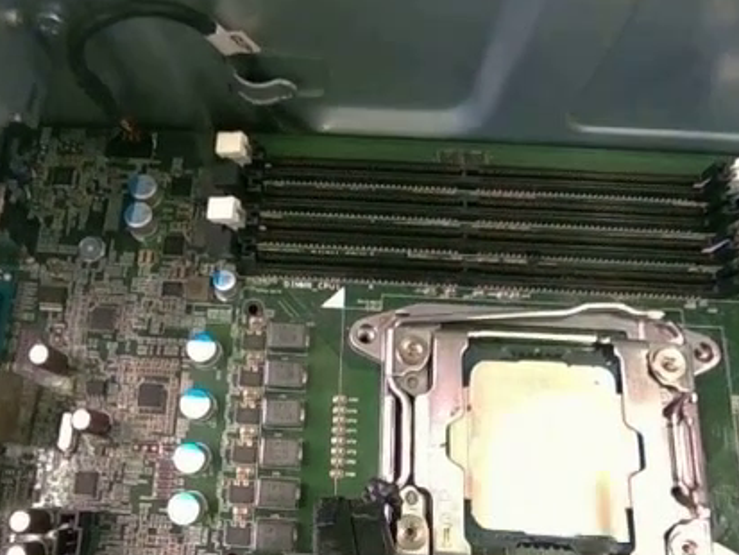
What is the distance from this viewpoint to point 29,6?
0.160 metres

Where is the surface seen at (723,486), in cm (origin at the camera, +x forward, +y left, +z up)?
(19.8, -9.4, -5.5)

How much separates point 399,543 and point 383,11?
0.433ft

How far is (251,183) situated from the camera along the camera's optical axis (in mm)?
202

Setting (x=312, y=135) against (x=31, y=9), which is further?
(x=312, y=135)

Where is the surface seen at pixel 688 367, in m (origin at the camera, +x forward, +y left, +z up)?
(0.202, -0.087, -0.025)

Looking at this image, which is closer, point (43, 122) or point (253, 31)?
point (253, 31)

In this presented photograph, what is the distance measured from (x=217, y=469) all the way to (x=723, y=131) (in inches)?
7.01

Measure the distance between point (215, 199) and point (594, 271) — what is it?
111 mm

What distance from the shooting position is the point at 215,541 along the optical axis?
18.4 centimetres

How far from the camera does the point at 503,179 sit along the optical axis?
0.219 meters

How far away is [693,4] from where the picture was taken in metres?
0.166

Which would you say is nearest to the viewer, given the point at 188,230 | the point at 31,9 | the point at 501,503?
the point at 31,9

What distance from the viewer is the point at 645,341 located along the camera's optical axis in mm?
203

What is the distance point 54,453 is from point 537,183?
6.29 inches

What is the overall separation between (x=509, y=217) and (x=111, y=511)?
0.139m

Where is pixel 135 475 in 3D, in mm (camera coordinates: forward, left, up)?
(188, 63, -53)

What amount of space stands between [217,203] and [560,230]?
0.331 ft

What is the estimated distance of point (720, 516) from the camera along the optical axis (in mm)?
195

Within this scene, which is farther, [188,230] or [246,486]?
[188,230]

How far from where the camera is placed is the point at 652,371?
0.200m

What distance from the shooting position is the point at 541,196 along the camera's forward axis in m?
0.218

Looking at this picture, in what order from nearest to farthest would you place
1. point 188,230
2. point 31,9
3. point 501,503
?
point 31,9 < point 501,503 < point 188,230
